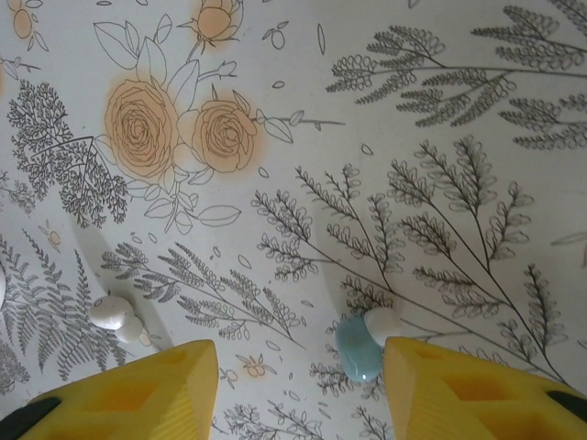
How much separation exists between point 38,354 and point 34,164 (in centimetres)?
13.0

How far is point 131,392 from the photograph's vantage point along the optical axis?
7.2 centimetres

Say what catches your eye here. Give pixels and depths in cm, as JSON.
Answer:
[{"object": "white earbud", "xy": [114, 315], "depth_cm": 16.6}, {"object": "teal earbud", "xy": [359, 353], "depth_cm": 11.5}]

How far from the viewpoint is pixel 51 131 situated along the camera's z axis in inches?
6.67

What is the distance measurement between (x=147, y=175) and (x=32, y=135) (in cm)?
7.6

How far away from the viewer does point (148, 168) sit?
0.149 meters

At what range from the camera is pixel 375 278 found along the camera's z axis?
0.120 m

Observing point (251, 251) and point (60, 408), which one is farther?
point (251, 251)

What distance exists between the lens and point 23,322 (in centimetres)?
22.8

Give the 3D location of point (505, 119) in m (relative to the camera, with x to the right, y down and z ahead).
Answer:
(0.055, -0.026, 0.093)

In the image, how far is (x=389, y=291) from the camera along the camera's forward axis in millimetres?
119

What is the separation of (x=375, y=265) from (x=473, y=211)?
35 millimetres

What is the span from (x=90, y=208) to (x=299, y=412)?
13.4 cm

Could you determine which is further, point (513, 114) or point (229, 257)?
point (229, 257)

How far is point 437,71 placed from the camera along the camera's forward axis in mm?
97

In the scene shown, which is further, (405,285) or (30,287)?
(30,287)

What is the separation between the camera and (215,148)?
0.133 m

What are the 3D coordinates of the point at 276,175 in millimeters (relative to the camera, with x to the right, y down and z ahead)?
(-7, -15, 126)
